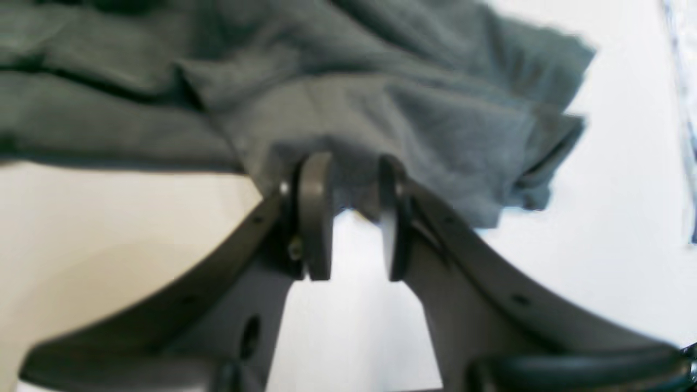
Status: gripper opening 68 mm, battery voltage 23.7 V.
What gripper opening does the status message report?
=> The gripper opening is reported as 68 mm.
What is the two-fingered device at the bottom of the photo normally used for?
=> It is used for gripping and picking things up.
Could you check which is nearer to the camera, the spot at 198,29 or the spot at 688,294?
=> spot at 198,29
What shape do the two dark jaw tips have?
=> They are narrow, upright and roughly rectangular.
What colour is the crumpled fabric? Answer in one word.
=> Grey
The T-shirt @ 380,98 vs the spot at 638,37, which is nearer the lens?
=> T-shirt @ 380,98
